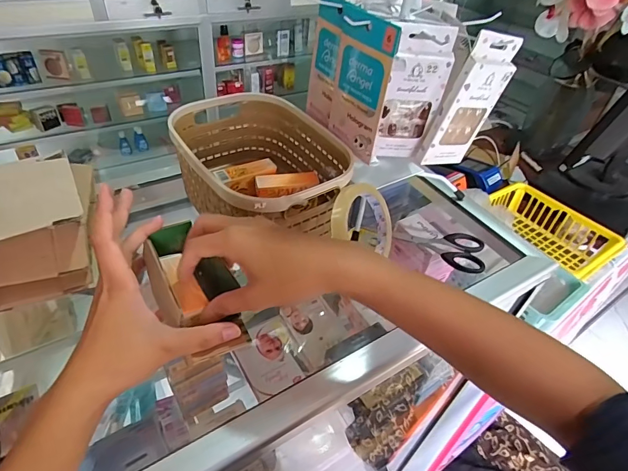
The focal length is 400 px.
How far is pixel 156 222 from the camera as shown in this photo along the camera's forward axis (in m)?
0.354

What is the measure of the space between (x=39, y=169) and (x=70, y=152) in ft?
4.965

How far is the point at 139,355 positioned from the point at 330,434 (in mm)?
1130

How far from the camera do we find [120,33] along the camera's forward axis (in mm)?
1565

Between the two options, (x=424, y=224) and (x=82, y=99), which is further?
(x=82, y=99)

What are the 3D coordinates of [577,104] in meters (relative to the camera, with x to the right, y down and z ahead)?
(0.695, -0.345, 1.060)

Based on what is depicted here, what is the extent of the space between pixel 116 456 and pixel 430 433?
82.8 centimetres

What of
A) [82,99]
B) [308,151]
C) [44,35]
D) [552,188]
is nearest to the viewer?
[308,151]

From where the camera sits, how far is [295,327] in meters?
0.614

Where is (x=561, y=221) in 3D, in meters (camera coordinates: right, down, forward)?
(0.538, -0.030, 0.874)

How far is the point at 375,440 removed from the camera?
1285 mm

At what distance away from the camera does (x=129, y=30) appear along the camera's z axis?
5.005ft

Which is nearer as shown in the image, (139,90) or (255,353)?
(255,353)

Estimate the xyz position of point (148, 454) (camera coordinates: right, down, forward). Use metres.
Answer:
(-0.167, 0.221, 0.406)

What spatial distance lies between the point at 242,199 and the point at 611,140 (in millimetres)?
858

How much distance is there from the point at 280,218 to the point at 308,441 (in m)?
1.051

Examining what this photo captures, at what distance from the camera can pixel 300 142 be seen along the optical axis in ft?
1.718

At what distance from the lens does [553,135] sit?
3.714 feet

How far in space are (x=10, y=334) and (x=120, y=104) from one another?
3.195 ft

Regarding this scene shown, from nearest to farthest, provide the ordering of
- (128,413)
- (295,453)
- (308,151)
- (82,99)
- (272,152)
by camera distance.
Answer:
(308,151), (272,152), (128,413), (295,453), (82,99)

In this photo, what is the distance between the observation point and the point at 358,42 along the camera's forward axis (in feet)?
1.312

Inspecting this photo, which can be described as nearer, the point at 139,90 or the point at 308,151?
the point at 308,151

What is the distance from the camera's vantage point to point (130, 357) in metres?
0.288
